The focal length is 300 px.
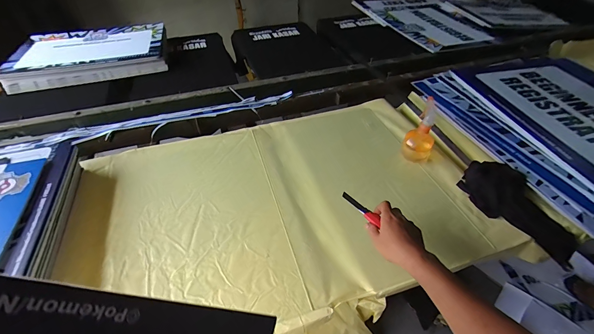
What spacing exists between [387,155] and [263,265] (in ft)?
1.538

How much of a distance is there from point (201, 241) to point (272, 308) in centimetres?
22.1

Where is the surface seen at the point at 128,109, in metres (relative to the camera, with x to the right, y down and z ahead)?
(-0.561, -0.190, 1.005)

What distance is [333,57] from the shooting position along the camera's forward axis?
1.434 meters

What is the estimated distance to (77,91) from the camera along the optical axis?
3.864 ft

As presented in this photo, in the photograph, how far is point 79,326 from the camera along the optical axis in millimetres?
174

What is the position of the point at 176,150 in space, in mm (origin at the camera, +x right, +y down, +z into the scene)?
(-364, -50, 913)

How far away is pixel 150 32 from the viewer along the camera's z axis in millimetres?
1391

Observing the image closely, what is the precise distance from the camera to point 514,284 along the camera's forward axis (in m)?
1.476

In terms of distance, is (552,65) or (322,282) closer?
(322,282)

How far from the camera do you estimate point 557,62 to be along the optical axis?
85.5 cm

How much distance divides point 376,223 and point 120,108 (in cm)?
89.6

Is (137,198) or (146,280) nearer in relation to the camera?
(146,280)

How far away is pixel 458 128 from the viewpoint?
907mm

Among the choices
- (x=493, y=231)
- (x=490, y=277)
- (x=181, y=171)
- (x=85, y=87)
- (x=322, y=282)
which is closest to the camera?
(x=322, y=282)

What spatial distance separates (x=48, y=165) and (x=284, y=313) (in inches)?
25.75

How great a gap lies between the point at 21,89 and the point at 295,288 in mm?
1284

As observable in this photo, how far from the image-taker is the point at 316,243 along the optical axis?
2.209 feet

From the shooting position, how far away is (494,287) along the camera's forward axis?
1.471m

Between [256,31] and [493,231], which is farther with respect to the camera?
[256,31]

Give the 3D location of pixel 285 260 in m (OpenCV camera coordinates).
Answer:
(-0.024, 0.197, 0.637)

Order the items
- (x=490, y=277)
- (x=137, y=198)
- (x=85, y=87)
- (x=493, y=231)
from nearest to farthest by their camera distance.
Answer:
(x=493, y=231) < (x=137, y=198) < (x=85, y=87) < (x=490, y=277)

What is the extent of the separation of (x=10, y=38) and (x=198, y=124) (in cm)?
160.4
